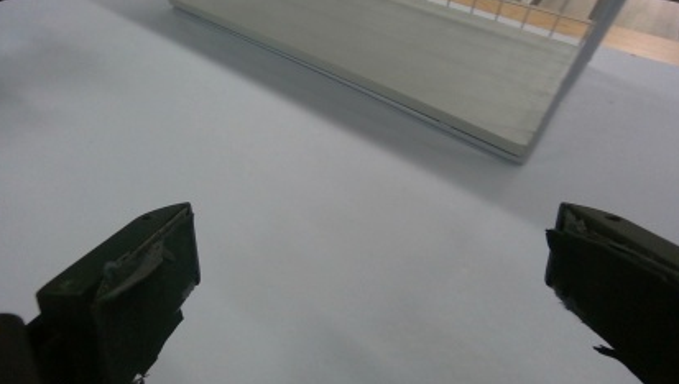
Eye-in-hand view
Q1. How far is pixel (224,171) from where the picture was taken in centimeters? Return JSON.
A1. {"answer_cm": 24.0}

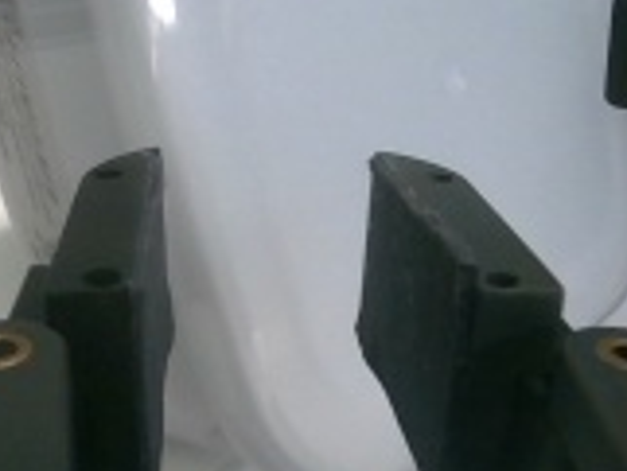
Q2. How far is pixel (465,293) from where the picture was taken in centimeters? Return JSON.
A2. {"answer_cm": 8.6}

